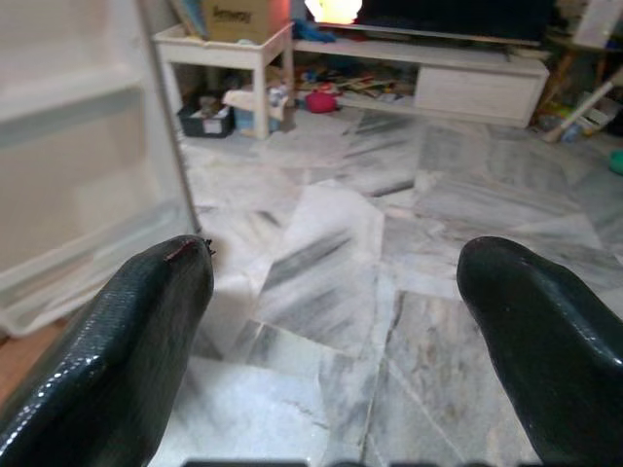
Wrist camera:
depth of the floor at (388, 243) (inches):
50
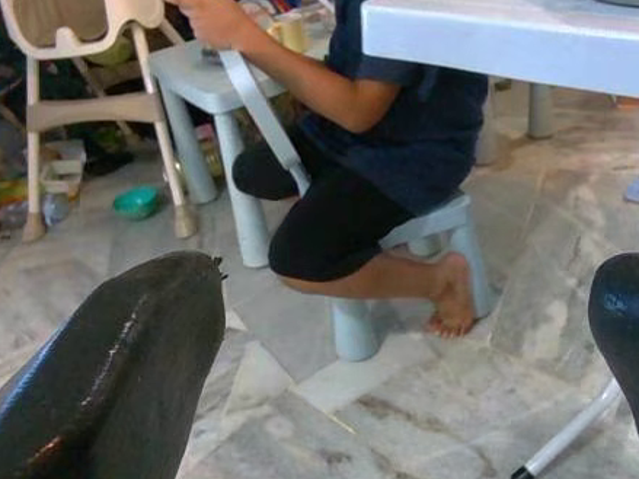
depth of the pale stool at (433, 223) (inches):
41
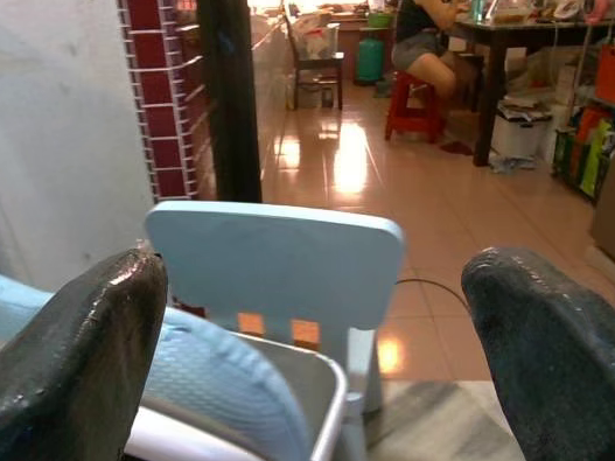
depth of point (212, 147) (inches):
36
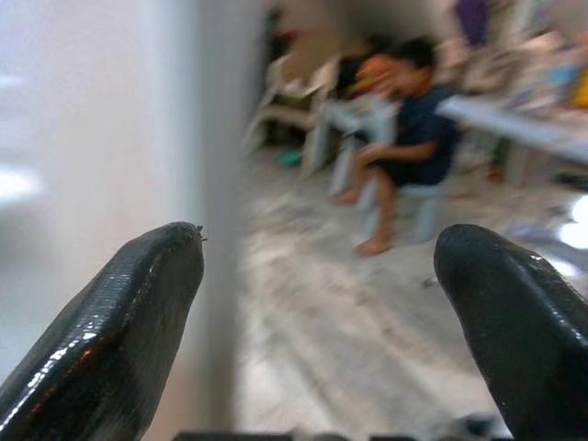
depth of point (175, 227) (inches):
3
